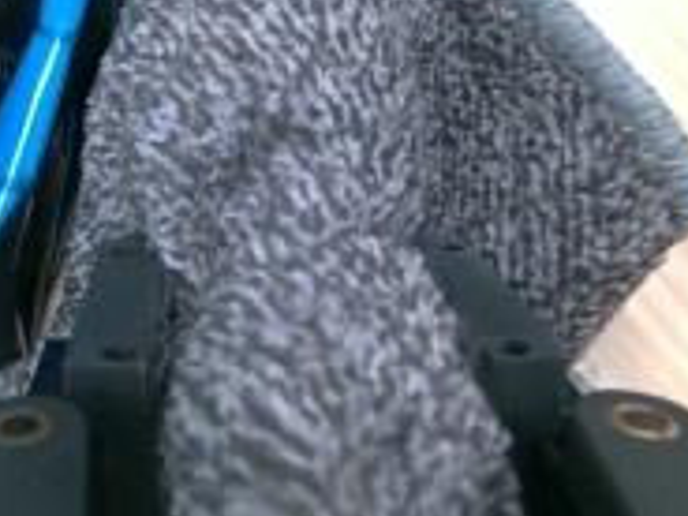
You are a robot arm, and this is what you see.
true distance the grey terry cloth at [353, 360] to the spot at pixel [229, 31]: 0.043 metres
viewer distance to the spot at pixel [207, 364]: 0.071 metres
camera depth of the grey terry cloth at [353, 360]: 0.073 metres
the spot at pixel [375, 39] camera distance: 0.097 metres
